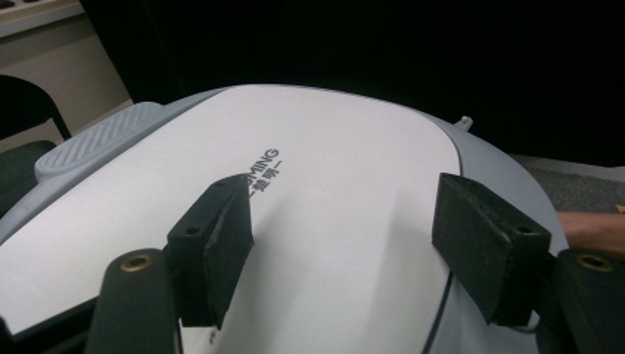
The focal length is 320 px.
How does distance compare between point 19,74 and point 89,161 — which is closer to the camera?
point 89,161

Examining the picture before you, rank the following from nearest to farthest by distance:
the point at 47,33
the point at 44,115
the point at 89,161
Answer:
the point at 89,161 → the point at 44,115 → the point at 47,33

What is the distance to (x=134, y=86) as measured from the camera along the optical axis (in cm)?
133.6

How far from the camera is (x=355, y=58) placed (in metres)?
1.132

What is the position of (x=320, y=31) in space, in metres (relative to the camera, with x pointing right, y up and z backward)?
(0.027, 0.504, -1.106)

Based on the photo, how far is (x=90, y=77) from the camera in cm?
147.1

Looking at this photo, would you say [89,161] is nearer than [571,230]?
Yes

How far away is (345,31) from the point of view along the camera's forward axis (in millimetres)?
1079

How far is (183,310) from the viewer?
0.233 ft

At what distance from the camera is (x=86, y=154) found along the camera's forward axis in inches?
6.09

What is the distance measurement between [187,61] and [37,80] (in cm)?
59.3

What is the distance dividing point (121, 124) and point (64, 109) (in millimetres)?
1616

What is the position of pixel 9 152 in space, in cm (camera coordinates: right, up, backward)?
(-96.7, 7.9, -101.4)

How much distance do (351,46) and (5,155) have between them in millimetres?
1173

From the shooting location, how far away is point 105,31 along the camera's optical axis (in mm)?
1171

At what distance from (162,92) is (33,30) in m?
0.492

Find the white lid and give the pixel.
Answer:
(347, 221)

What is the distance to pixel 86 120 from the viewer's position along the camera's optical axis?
4.964 ft
